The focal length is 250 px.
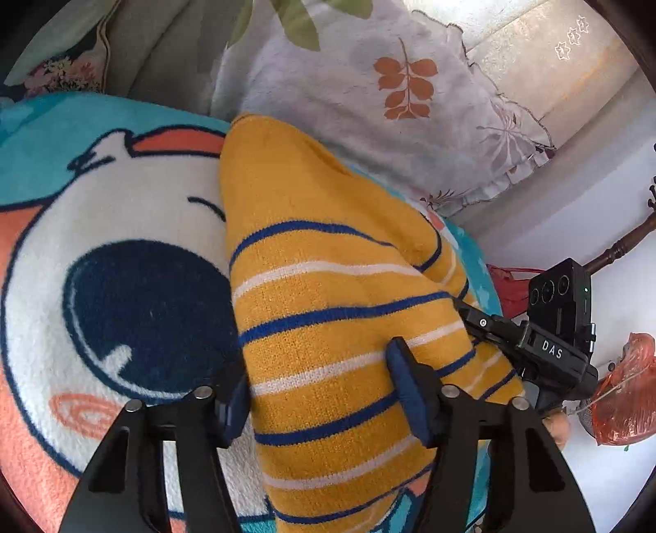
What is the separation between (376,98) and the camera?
0.624ft

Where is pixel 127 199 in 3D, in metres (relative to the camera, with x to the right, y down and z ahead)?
(-0.122, -0.046, 0.114)

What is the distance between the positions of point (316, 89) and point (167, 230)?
171mm

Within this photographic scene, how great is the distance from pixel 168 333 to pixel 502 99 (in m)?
0.43

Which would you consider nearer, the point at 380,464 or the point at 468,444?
the point at 468,444

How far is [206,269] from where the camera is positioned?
0.13m

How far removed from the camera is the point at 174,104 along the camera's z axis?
18.9 centimetres

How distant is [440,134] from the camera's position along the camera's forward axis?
0.756 ft

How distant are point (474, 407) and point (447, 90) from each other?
263 mm

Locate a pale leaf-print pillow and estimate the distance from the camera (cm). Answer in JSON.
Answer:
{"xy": [369, 82], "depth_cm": 17.3}

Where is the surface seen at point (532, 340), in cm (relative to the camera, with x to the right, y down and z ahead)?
(13.3, 4.3, 11.7)

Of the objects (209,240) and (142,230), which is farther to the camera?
(209,240)

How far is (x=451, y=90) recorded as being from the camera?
0.18 metres

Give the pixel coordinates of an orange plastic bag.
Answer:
[623,394]

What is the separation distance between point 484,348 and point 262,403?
15.3 centimetres

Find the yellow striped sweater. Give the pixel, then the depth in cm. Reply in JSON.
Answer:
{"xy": [328, 295], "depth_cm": 10.4}

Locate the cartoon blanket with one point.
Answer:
(103, 254)

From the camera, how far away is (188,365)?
0.350ft

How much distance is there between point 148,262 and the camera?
11.3 cm

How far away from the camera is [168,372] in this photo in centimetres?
9.9

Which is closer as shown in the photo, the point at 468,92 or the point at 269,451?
the point at 269,451
